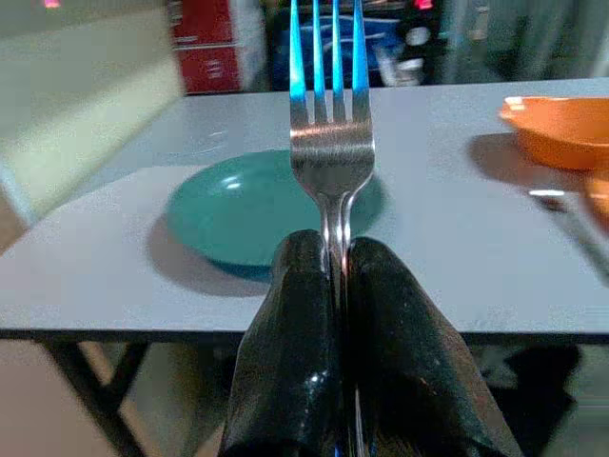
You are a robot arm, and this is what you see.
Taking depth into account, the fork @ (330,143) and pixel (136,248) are 32 centimeters apart.
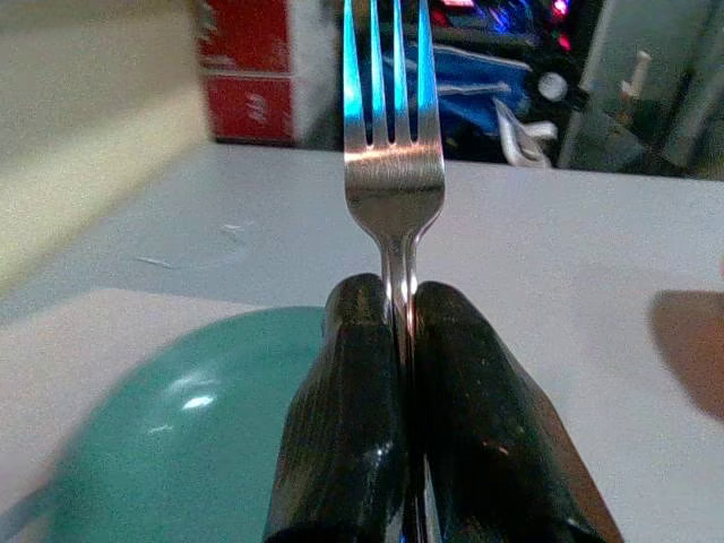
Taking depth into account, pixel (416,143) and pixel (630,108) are 112 centimeters apart.
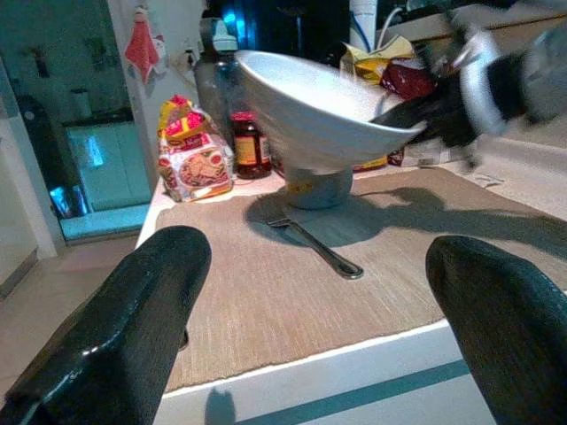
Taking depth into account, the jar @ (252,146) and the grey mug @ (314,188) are 19 centimeters apart.
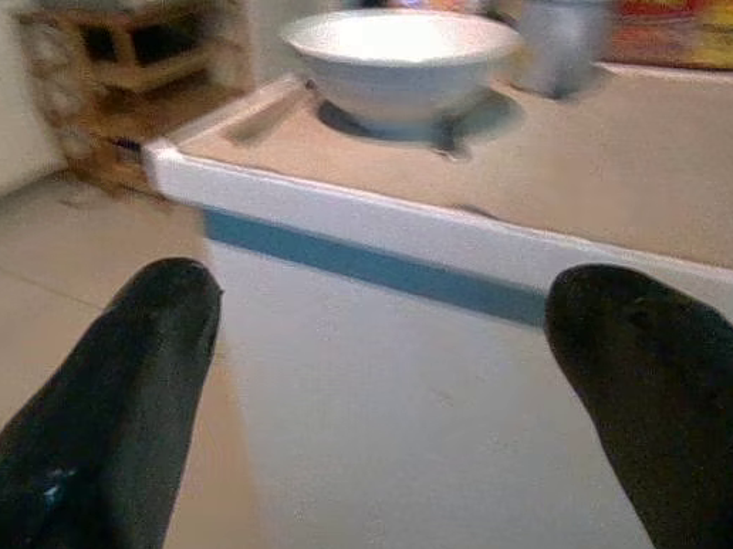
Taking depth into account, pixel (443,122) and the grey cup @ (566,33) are 12 centimeters apart.
